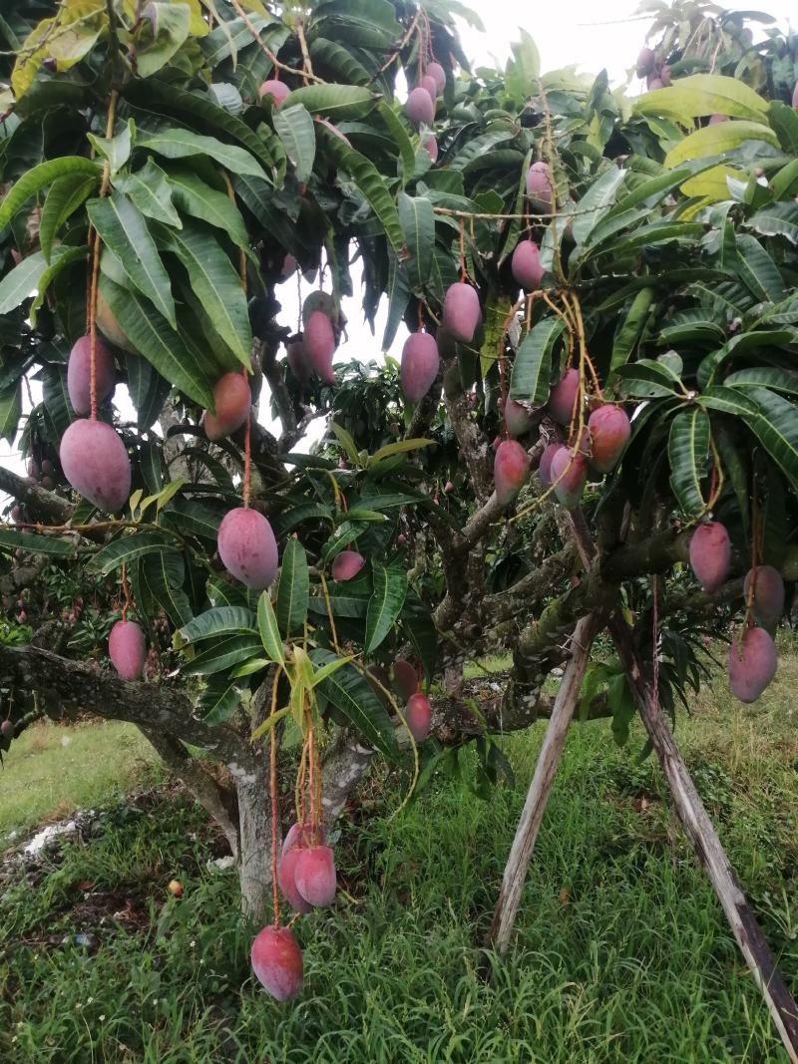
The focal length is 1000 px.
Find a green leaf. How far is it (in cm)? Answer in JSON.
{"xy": [213, 285], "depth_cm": 125.1}
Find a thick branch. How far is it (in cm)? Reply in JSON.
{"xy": [198, 783], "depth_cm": 324.1}
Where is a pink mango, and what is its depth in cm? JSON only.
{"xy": [96, 464], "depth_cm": 128.2}
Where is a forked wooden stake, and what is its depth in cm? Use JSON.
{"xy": [542, 787], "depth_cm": 249.3}
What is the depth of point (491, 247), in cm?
169.1
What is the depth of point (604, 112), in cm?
193.6
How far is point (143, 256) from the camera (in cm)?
121.5
